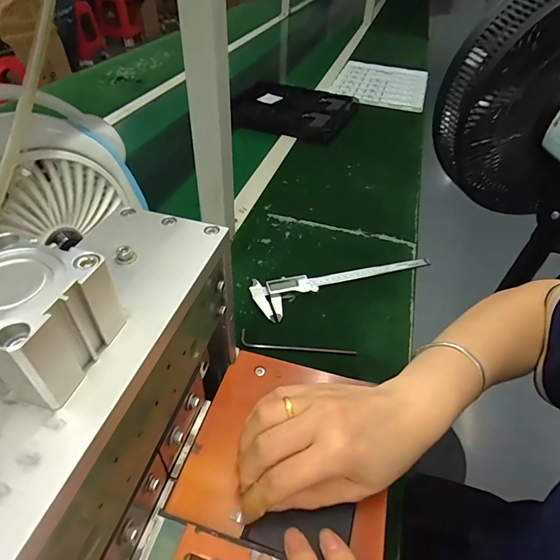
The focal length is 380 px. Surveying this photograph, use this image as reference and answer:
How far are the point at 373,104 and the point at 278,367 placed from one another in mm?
1032

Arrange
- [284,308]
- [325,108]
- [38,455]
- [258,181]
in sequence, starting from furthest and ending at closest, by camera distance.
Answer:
[325,108] > [258,181] > [284,308] > [38,455]

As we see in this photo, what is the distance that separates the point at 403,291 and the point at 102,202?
416mm

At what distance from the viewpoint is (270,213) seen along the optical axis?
2.239 feet

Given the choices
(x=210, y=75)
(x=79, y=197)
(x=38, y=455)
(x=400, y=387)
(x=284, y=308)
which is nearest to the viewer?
(x=38, y=455)

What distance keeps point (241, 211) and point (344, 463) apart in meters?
0.529

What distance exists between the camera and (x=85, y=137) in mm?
387

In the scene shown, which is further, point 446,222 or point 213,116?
point 446,222

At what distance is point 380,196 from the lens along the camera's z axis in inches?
30.89

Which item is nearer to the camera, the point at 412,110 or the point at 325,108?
the point at 325,108

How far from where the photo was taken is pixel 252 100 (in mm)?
958

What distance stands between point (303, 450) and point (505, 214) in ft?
1.879

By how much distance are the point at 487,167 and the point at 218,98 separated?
1.303ft

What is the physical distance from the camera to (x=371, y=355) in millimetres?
476

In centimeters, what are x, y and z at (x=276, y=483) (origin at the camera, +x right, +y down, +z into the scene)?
(-0.2, 12.0, 22.5)

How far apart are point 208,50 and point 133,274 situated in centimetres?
33.6

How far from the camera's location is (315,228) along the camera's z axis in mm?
652

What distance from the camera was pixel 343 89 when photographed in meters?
1.316

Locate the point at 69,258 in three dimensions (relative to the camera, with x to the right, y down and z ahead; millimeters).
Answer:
(-88, -9, 160)

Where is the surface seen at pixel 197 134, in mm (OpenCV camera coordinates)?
(-109, -192, 503)

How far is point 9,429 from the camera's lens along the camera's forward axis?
14.7 cm

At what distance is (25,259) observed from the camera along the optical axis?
0.518 feet

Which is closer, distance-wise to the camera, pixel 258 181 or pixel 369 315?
pixel 369 315
